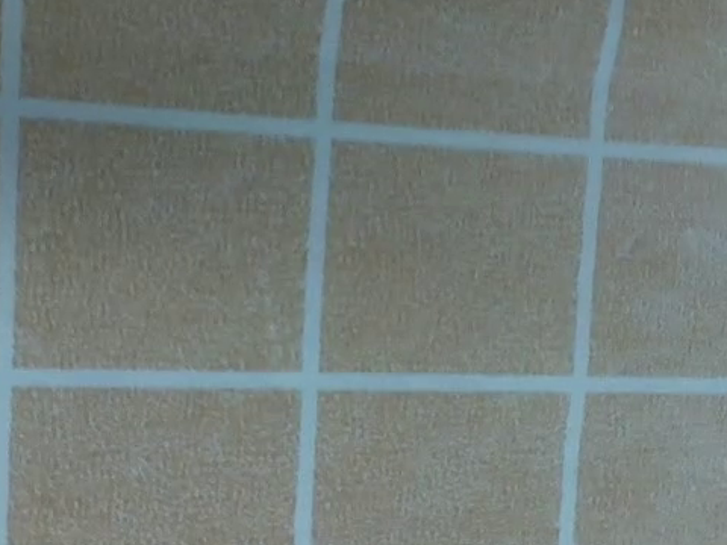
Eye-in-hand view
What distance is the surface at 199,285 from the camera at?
about 21.1 cm
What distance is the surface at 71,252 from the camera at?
about 20.3 cm
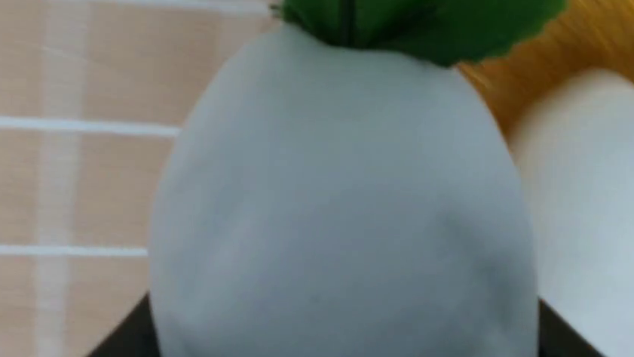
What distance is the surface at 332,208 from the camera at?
about 8.3 cm
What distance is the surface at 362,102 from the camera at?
about 9.0 cm
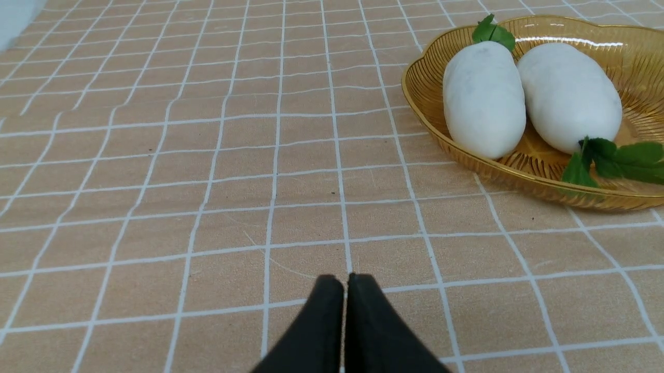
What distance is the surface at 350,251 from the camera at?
about 28.1 cm
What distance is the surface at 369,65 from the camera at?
about 47.3 cm
